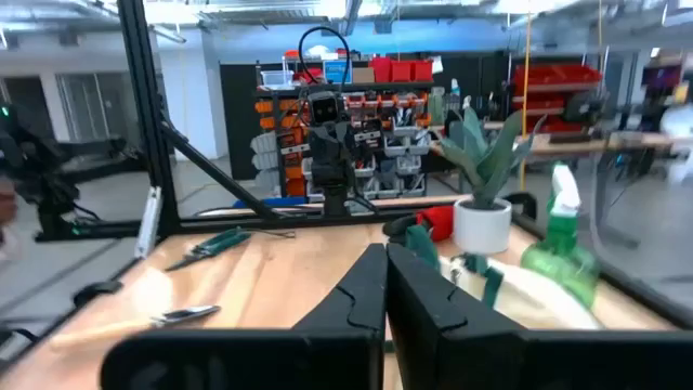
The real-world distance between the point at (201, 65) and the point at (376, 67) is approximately 3.56 meters.
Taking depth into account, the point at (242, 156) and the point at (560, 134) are 3.62 meters apart.
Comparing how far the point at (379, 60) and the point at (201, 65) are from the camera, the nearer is the point at (379, 60).
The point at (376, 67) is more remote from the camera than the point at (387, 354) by 2.04 meters.
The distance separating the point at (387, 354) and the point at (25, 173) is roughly 0.80 meters.
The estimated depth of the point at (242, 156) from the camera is 4.63 meters.
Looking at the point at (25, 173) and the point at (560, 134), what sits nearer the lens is the point at (25, 173).
